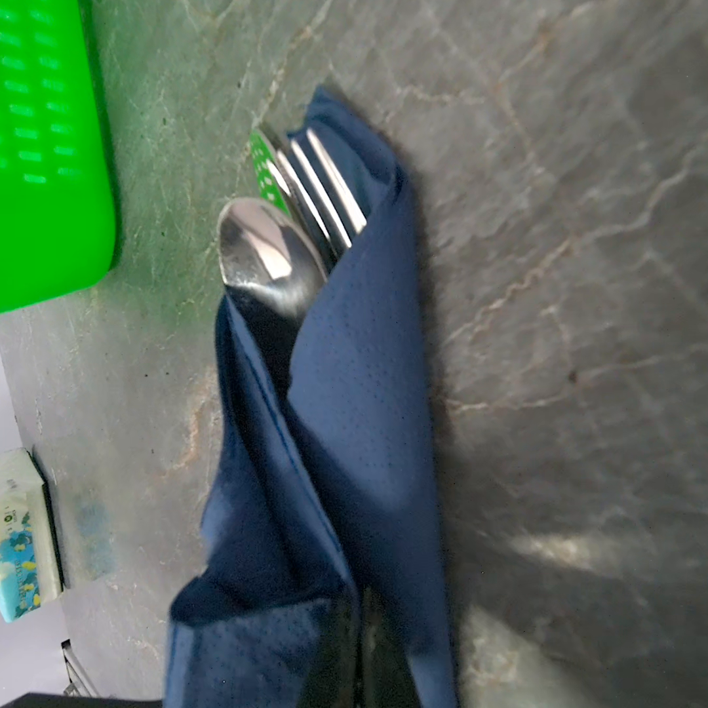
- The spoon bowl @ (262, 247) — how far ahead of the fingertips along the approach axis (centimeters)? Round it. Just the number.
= 5
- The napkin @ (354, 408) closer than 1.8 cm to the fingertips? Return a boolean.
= false
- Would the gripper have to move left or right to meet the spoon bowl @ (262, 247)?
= left
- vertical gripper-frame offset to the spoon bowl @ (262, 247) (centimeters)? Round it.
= up: 6
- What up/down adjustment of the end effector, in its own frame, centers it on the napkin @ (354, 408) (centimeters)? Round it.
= up: 4
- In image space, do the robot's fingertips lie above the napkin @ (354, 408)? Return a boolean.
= false
